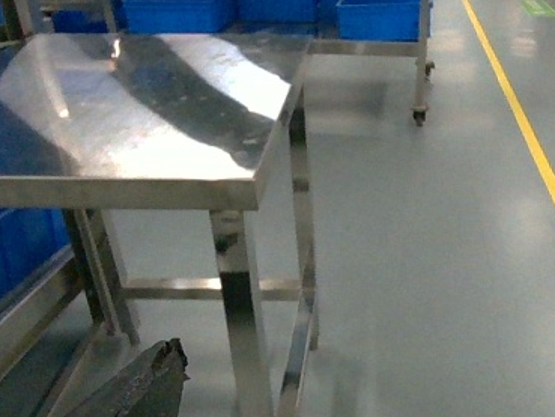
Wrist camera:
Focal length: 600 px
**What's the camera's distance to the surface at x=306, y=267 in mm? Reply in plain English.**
1416 millimetres.

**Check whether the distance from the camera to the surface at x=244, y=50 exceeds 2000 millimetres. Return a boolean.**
false

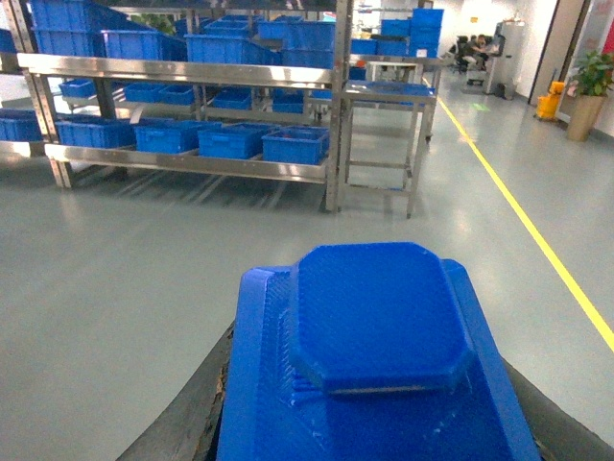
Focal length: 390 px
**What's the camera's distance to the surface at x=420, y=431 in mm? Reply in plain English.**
62 millimetres.

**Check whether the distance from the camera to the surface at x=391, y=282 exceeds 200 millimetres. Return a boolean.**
false

